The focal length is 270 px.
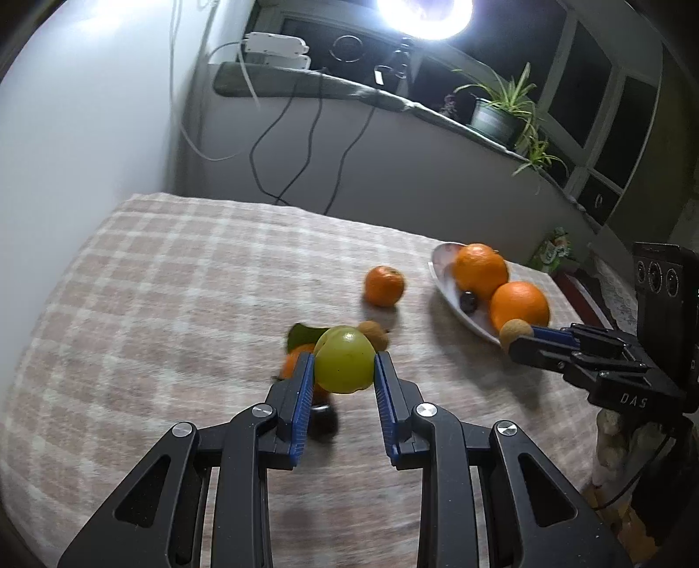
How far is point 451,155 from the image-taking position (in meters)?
0.576

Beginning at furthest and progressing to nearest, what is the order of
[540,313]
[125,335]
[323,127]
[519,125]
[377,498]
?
[519,125] → [323,127] → [540,313] → [125,335] → [377,498]

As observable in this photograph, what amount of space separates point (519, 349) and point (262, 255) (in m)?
0.239

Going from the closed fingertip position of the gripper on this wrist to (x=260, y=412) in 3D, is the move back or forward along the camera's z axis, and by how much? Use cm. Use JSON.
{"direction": "back", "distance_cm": 5.4}

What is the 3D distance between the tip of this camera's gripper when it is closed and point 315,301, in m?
0.111

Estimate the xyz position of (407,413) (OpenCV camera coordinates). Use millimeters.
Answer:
(20, 40, 79)

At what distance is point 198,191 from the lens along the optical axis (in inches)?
21.52

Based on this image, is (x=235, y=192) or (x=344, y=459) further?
(x=235, y=192)

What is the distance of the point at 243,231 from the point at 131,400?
209 mm

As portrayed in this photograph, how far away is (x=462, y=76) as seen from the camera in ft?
3.125

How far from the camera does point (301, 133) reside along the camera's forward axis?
0.491 meters

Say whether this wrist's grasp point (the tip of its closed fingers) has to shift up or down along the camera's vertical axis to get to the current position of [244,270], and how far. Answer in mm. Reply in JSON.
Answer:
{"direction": "up", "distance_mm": 53}

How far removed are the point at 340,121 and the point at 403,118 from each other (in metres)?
0.145

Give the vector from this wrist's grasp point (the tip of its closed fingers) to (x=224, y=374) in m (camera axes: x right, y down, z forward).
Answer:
(-0.080, 0.022, 0.031)

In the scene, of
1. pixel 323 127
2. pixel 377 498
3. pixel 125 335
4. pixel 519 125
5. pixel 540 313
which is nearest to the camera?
pixel 377 498

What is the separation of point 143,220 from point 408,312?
317 millimetres

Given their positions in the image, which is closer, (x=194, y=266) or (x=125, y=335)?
(x=125, y=335)

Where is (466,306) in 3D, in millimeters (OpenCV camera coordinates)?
(135, 18, 275)

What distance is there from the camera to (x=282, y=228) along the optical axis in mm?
304

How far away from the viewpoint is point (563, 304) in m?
0.415

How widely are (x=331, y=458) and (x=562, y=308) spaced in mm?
518

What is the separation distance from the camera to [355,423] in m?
0.162

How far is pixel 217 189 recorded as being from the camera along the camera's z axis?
551mm

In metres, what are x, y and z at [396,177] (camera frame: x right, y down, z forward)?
(0.128, -0.276, 0.609)

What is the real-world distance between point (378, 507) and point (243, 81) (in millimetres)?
646

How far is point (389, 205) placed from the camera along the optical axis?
66.3cm

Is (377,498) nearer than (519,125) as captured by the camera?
Yes
